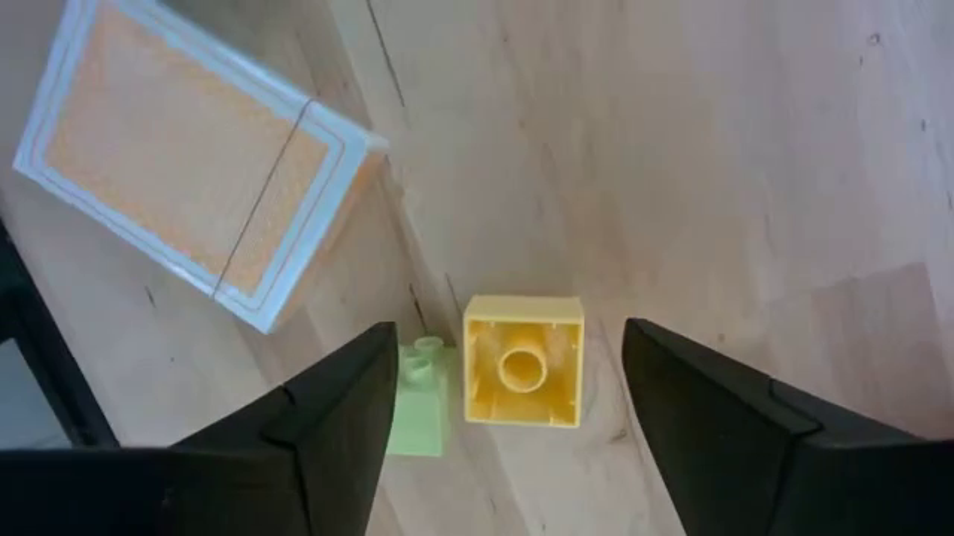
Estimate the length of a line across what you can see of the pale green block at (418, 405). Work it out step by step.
Actual size ≈ 3.6 cm
Edges: (414, 455), (424, 336)
Size in the image = √((424 - 414)² + (455 - 336)²) = 119 px
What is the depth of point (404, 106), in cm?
14.2
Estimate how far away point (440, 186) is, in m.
0.14
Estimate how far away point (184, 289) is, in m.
0.17
